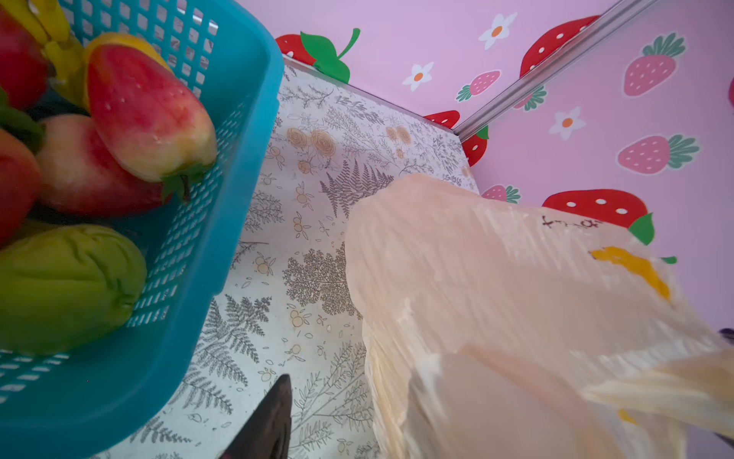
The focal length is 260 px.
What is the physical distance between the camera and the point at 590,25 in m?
0.512

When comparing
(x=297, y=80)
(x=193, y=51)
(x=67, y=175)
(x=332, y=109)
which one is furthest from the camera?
(x=332, y=109)

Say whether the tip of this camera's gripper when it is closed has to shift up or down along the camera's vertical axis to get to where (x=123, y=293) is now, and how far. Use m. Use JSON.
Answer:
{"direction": "up", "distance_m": 0.021}

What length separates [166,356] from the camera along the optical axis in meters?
0.109

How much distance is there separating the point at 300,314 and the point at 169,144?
174mm

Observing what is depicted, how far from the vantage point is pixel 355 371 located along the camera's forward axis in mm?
279

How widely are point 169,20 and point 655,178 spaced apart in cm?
74.8

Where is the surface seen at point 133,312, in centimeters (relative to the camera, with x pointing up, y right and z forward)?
(-4.4, -14.5, 16.7)

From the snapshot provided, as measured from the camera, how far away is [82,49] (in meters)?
0.185

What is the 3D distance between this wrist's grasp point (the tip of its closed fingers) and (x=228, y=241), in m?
0.096

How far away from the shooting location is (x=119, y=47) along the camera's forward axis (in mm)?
156

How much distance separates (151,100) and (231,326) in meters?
0.163

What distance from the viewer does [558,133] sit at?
57.9cm

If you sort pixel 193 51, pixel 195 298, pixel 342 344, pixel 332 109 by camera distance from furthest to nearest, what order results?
pixel 332 109
pixel 342 344
pixel 193 51
pixel 195 298

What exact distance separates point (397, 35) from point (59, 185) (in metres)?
0.459

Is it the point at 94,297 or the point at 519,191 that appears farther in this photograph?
the point at 519,191

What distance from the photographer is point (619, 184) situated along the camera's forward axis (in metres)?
0.510

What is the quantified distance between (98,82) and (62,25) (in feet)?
0.239

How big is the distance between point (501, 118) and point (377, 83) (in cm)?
38.3

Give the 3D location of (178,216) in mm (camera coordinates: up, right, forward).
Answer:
(17, -134, 194)

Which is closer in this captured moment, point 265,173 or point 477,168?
point 265,173

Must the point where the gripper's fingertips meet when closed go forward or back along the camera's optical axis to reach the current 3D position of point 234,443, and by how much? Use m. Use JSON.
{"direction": "back", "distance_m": 0.031}

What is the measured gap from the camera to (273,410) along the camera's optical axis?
7.5cm

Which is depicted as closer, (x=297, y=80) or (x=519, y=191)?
(x=297, y=80)

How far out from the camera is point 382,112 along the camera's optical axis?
483mm

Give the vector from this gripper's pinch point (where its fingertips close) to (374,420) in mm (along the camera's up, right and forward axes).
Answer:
(-123, 20, 170)

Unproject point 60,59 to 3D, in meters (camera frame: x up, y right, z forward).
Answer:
(0.114, -0.197, 0.171)
